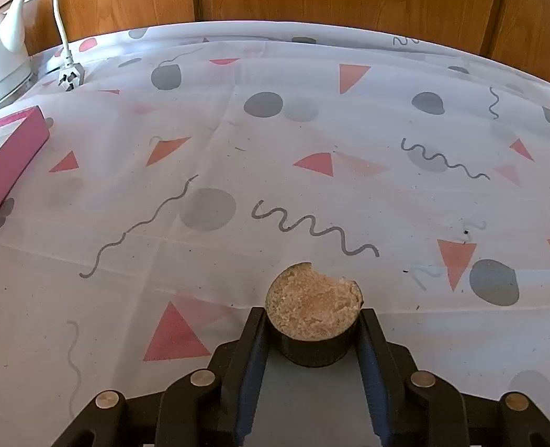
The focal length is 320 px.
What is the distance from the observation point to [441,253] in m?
0.145

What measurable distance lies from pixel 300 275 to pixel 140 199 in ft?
0.358

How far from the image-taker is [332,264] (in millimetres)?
143

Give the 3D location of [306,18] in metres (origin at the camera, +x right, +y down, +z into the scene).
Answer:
(0.033, -0.261, 0.348)

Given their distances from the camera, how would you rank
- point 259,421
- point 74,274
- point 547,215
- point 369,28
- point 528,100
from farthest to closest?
point 369,28, point 528,100, point 547,215, point 74,274, point 259,421

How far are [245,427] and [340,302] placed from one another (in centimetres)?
5.3

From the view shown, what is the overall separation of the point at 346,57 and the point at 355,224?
8.96 inches

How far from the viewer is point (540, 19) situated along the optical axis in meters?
0.252

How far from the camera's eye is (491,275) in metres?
0.134

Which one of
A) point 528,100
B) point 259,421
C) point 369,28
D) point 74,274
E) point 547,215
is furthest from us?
point 369,28

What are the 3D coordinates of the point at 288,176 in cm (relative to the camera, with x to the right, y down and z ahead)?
(0.7, -2.7, 18.6)

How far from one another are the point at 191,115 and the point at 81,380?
0.198 meters

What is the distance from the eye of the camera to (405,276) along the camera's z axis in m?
0.137

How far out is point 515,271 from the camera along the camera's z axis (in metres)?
0.134

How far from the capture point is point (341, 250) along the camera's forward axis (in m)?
0.148

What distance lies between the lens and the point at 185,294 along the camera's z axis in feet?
0.435

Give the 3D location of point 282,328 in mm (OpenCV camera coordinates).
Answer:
(2, 35, 102)

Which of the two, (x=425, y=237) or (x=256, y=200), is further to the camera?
(x=256, y=200)

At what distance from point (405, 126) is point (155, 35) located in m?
0.333

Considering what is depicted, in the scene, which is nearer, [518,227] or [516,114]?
[518,227]

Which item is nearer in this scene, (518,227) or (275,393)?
(275,393)

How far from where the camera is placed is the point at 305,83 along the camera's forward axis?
0.249 metres

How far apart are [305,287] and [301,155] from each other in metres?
0.110
